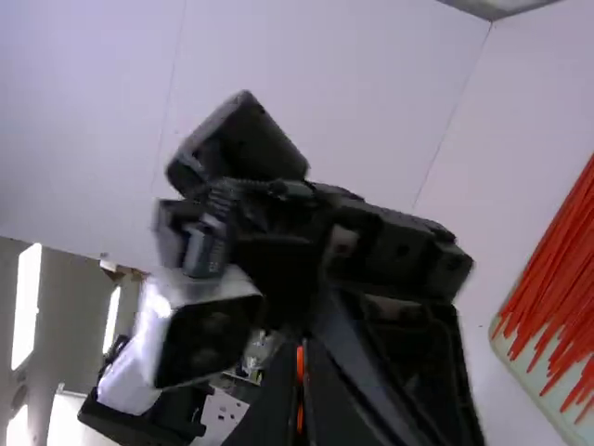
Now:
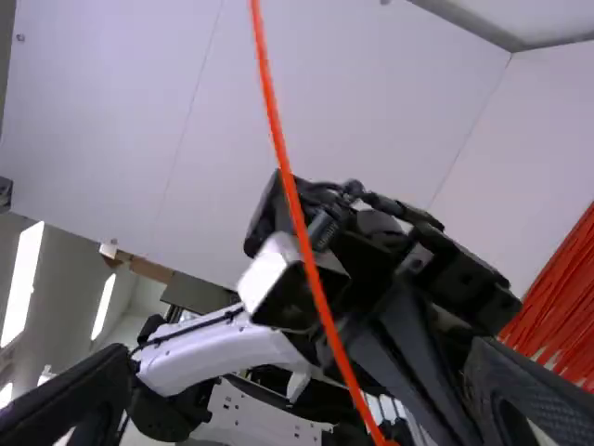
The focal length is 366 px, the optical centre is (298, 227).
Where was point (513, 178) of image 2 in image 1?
[503, 151]
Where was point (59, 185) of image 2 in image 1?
[42, 202]
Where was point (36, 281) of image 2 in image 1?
[40, 300]
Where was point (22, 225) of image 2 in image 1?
[19, 247]
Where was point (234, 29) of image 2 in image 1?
[202, 24]
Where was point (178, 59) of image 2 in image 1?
[149, 60]
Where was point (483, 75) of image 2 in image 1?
[464, 48]
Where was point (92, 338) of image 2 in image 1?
[103, 352]
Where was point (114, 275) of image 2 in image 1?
[119, 288]
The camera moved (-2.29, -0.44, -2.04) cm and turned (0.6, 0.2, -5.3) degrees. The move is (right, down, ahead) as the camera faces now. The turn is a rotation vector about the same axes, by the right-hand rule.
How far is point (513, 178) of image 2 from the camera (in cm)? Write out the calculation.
In image 1: (503, 151)
Lens distortion: small
Without the rotation = (503, 151) rotated by (-0.6, -0.2, 5.3) degrees = (507, 174)
Parallax in x = 507 - 513 = -6 px, too small to triangulate
Depth ≈ 62.9 cm
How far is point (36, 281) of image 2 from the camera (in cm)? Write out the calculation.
In image 1: (40, 300)
Lens distortion: small
Without the rotation = (40, 300) rotated by (-0.6, -0.2, 5.3) degrees = (32, 280)
Parallax in x = 32 - 36 = -4 px, too small to triangulate
Depth ≈ 300.2 cm
